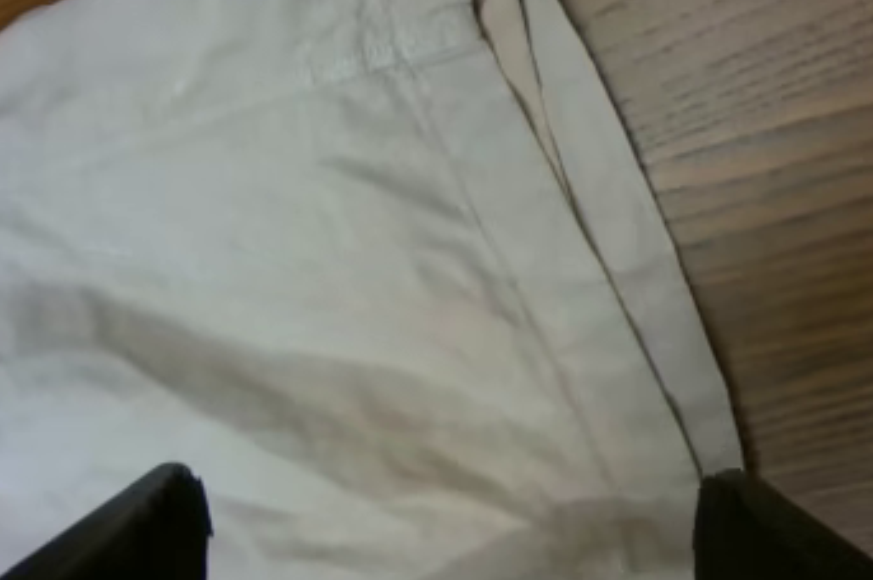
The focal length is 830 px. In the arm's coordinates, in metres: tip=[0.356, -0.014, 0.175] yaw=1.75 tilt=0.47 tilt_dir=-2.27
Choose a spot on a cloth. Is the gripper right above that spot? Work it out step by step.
Cloth: at (237, 235)
Spot straight below the gripper: (625, 279)
Error right in the image ≈ -0.147 m
Error up in the image ≈ 0.008 m
Image right, in the arm's axes = (cos(yaw), sin(yaw)) = (cos(1.75), sin(1.75)) = (-0.178, 0.984)
Image up, in the arm's axes = (-sin(yaw), cos(yaw)) = (-0.984, -0.178)
Move = error right * image right + error up * image up = -0.147 * (-0.178, 0.984) + 0.008 * (-0.984, -0.178) = (0.018, -0.146) m
Goal = tip + move = (0.356, -0.014) + (0.018, -0.146) = (0.374, -0.160) m
Length of the move = sqrt(0.018^2 + (-0.146)^2) = 0.147 m
Lined up (within 0.02 m)? 0.147 >= 0.02, so no
